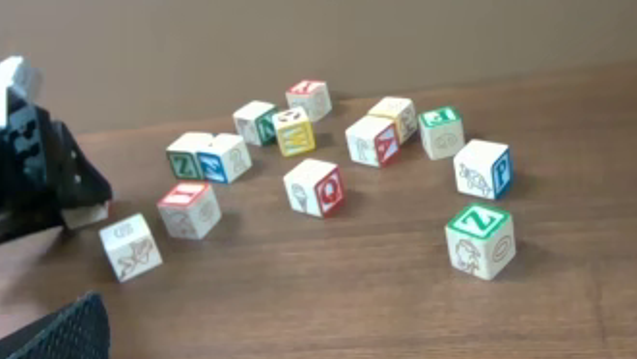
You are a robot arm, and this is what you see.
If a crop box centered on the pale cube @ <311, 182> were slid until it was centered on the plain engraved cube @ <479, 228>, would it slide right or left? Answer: Right.
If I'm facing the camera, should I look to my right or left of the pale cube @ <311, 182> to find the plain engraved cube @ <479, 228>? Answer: Left.
